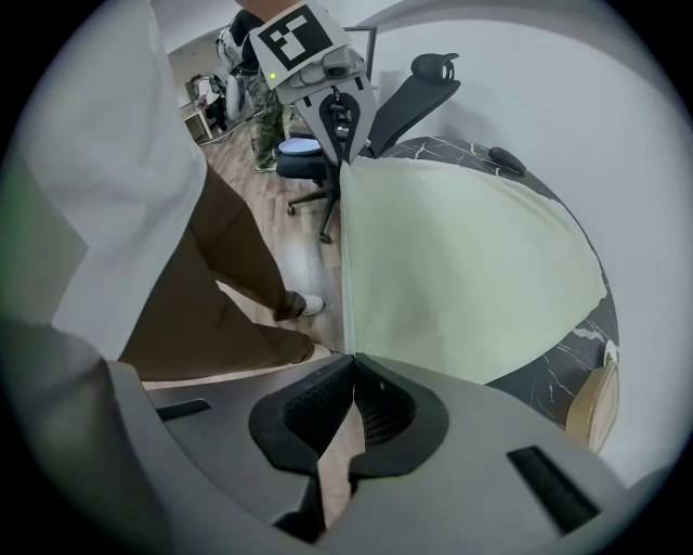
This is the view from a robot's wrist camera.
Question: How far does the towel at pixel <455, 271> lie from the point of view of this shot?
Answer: Approximately 14.7 centimetres

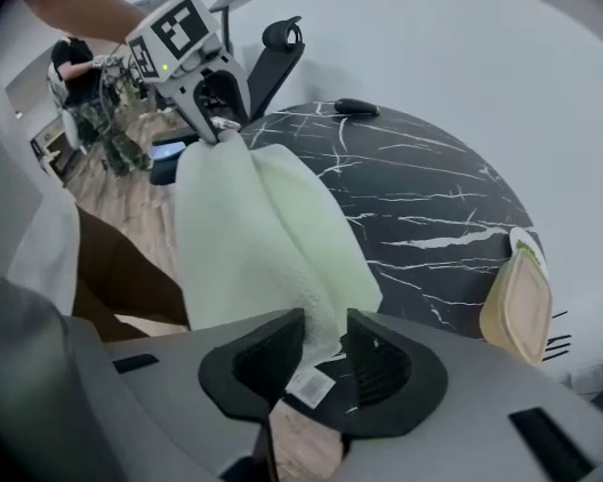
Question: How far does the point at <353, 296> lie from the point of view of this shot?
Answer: Approximately 15.2 centimetres

